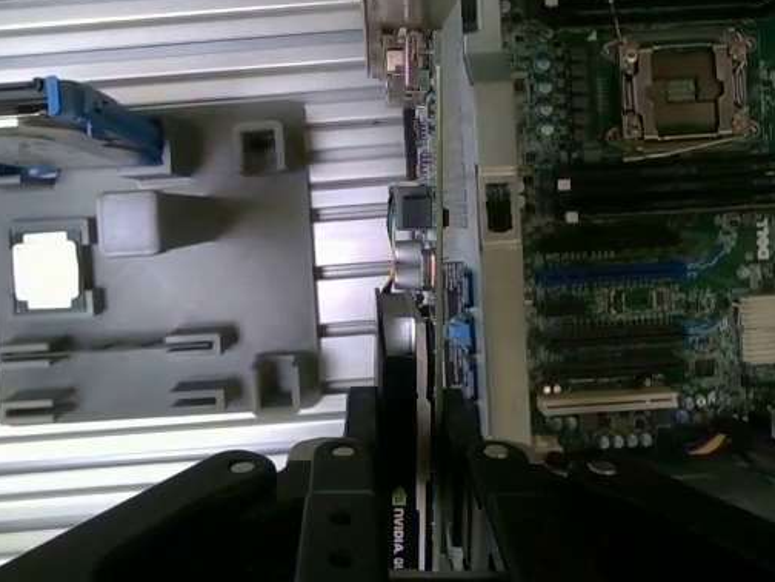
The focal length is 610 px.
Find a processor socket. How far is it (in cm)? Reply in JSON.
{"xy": [681, 82], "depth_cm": 38.7}
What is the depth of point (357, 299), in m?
0.413
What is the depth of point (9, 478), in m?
0.415
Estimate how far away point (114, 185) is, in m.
0.403
